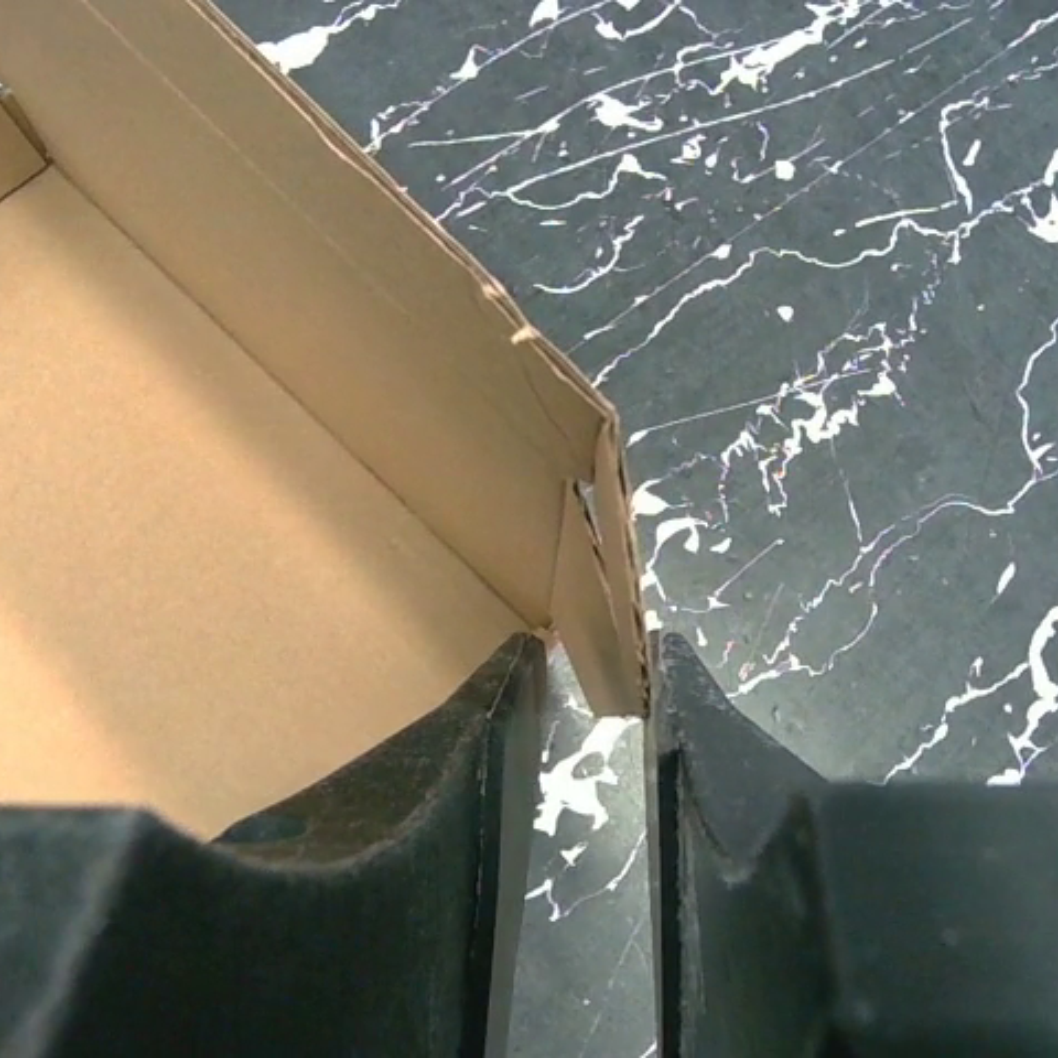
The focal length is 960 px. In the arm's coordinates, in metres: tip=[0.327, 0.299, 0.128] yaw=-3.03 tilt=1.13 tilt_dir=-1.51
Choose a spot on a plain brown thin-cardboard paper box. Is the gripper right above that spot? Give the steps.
Plain brown thin-cardboard paper box: at (166, 457)
Where the gripper would land: (559, 708)
Gap right in the image ≈ -0.104 m
Gap up in the image ≈ 0.065 m
Image right, in the arm's axes = (cos(yaw), sin(yaw)) = (cos(-3.03), sin(-3.03)) = (-0.994, -0.111)
Image up, in the arm's axes = (-sin(yaw), cos(yaw)) = (0.111, -0.994)
Move = gap right * image right + gap up * image up = -0.104 * (-0.994, -0.111) + 0.065 * (0.111, -0.994) = (0.111, -0.053) m
New position = tip + move = (0.327, 0.299) + (0.111, -0.053) = (0.438, 0.246) m
Length of the move = sqrt(0.111^2 + (-0.053)^2) = 0.123 m
Lined up (within 0.02 m)? 0.123 >= 0.02, so no
